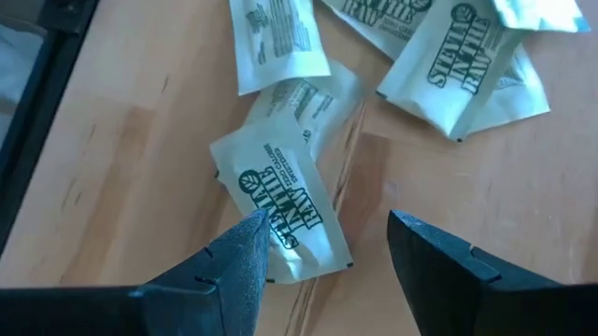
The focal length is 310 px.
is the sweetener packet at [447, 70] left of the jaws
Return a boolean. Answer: False
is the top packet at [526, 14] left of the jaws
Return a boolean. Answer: False
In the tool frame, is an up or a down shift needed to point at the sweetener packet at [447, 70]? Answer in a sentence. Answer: In the gripper's own frame, pointing straight at the sweetener packet at [447, 70] requires the gripper to move up.
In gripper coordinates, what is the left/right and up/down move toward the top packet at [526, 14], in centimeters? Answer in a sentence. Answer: To center the top packet at [526, 14] on the tool axis, the gripper moves 6.7 centimeters to the right and 6.9 centimeters up.
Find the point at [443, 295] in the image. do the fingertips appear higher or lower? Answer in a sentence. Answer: In the image, the fingertips appear higher than the point at [443, 295].
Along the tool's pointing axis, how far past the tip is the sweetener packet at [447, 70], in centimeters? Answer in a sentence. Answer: The forward offset of the sweetener packet at [447, 70] from the gripper's fingertips along the approach axis is 1.9 centimeters.
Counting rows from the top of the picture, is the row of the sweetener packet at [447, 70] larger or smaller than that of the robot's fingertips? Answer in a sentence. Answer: The row number is smaller for the sweetener packet at [447, 70].
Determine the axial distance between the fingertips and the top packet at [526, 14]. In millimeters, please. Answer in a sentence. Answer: The forward offset of the top packet at [526, 14] from the gripper's fingertips along the approach axis is 21 millimeters.
